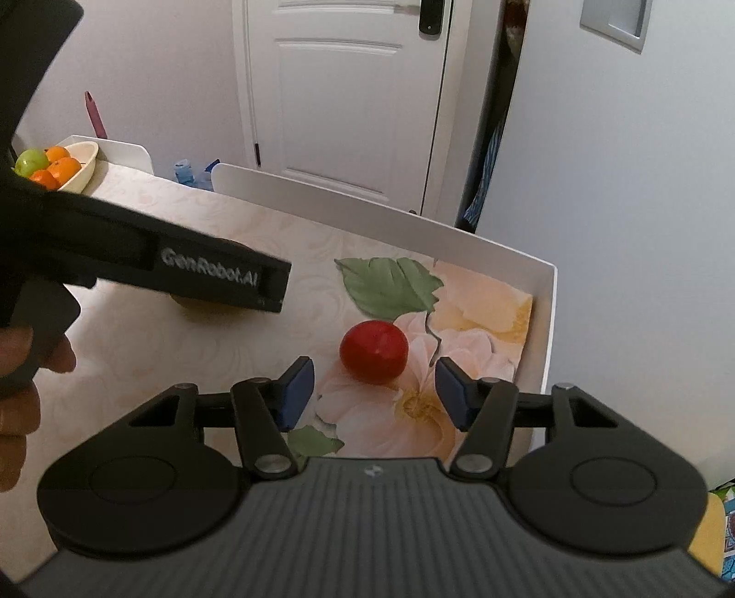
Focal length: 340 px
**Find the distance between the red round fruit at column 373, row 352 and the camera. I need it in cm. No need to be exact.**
~16 cm.

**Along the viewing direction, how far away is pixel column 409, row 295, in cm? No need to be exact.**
~21 cm.

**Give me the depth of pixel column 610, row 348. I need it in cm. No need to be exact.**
~30 cm.

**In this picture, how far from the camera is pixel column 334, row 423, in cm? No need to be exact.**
~16 cm.

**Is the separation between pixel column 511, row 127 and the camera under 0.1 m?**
No.

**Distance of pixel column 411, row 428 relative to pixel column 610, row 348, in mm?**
~277 mm.

